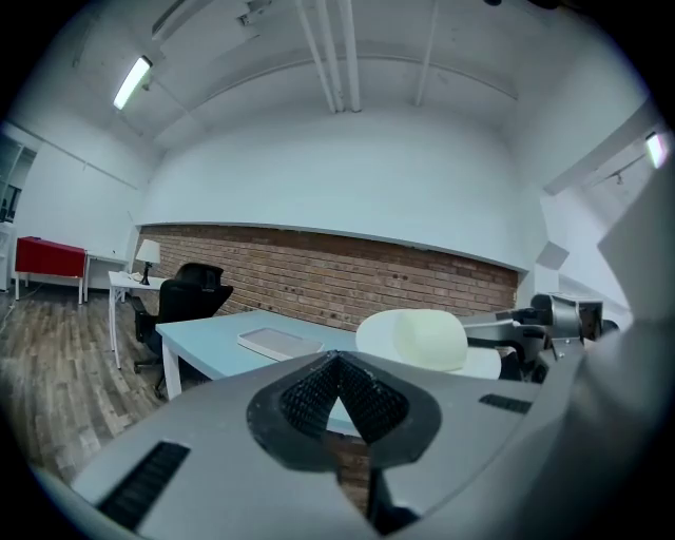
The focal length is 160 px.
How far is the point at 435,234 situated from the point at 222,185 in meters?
2.035

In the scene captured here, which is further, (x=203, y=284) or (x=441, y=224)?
(x=441, y=224)

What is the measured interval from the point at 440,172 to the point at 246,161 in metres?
1.831

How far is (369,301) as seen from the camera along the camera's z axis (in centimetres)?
112.5

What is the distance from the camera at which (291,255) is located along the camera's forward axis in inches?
49.70

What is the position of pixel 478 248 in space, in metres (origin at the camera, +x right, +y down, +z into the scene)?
(1.017, -0.163, 0.928)

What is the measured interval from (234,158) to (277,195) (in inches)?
36.58

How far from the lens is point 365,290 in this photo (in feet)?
3.741

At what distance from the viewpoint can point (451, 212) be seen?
98.3 centimetres

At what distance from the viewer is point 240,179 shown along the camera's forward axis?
1.302 m

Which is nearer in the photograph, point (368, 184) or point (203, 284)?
point (203, 284)

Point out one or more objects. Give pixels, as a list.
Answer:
- plate (422, 341)

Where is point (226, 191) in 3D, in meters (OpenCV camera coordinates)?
(-1.123, -0.804, 1.317)

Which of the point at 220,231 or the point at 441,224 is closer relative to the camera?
the point at 441,224

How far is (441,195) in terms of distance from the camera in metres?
1.008

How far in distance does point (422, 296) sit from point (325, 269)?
75.1 cm

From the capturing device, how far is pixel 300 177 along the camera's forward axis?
3.907 feet

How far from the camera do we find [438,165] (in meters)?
1.040
